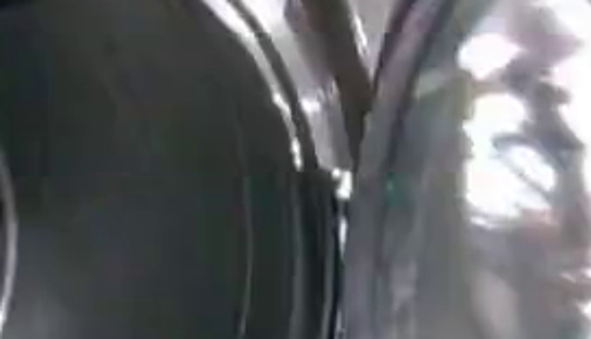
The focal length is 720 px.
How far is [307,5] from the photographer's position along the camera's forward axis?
56.2cm

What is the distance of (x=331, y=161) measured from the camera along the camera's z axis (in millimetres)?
601

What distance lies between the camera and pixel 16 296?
3.372 feet

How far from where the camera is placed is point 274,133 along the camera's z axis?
1.954 feet

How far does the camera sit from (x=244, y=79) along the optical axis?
1.895ft

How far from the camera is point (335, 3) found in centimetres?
56.8
